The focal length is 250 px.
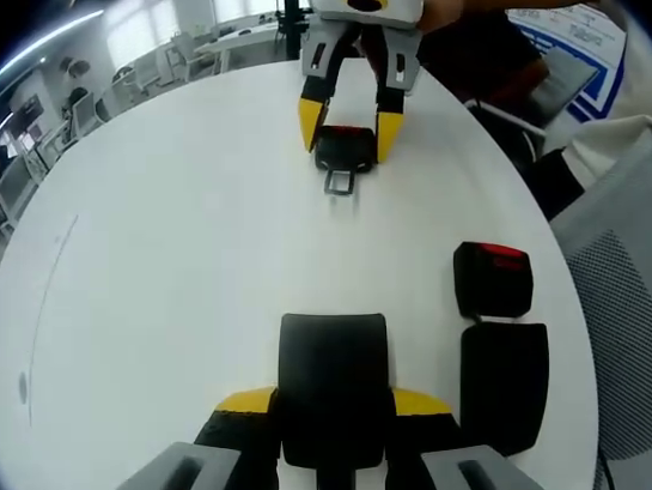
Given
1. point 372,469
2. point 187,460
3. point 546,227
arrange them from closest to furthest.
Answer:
point 187,460 → point 372,469 → point 546,227

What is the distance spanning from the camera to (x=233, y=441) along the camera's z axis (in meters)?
0.06

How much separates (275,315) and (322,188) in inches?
4.30

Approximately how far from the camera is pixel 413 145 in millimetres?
244

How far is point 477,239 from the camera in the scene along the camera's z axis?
17.5 centimetres

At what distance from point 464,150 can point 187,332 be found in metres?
0.31

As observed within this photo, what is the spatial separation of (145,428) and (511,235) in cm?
31.2

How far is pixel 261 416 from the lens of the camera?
0.07 meters

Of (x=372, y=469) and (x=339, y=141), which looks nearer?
(x=372, y=469)

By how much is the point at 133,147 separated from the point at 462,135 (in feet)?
1.55

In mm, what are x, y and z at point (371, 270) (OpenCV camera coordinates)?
(29, 16, 162)

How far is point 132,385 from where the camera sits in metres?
0.12

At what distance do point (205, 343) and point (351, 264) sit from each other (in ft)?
0.35

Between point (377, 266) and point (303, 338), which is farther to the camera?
point (377, 266)

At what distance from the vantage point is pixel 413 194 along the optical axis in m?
0.20

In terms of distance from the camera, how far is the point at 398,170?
21.8cm

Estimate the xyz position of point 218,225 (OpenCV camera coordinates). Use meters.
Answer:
(-0.084, -0.016, 0.188)

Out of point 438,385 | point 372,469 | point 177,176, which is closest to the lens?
point 372,469

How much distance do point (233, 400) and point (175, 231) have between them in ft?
0.51

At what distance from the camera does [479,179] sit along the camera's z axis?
0.709ft

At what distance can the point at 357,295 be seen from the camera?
152mm

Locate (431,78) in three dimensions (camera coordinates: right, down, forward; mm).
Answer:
(207, -342, 404)

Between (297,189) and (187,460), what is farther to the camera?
(297,189)
